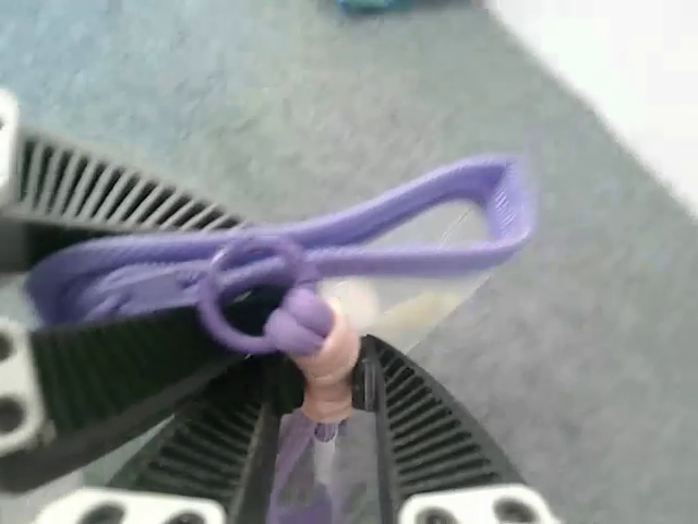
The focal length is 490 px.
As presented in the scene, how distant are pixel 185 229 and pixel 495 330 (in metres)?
0.28

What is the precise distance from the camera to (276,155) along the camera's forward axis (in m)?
0.40

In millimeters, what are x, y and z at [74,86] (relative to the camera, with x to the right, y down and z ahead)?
(-236, -145, 407)

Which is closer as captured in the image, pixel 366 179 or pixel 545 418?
pixel 545 418

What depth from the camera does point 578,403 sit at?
1.085 ft

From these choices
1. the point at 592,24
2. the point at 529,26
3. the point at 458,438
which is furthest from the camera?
the point at 529,26

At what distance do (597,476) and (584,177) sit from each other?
9.96 inches

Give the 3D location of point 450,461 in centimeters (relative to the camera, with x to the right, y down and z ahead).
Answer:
(1.5, 3.4, 8.4)

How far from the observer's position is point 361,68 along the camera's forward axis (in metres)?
0.47

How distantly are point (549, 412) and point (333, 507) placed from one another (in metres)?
0.15

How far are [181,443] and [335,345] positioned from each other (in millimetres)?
34

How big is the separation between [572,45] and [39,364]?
52.6cm

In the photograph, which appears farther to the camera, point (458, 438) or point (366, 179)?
point (366, 179)

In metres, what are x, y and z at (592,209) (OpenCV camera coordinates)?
(0.199, -0.046, 0.422)

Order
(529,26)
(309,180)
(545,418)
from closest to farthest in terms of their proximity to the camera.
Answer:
(545,418) < (309,180) < (529,26)

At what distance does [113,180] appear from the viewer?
109 mm

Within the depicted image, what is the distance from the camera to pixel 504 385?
329 mm

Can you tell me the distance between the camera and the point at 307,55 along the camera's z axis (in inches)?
18.44

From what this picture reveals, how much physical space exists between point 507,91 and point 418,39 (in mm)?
106

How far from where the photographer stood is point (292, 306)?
98mm

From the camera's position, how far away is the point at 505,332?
1.146 ft

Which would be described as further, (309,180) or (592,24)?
(592,24)

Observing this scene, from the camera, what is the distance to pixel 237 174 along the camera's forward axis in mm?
384
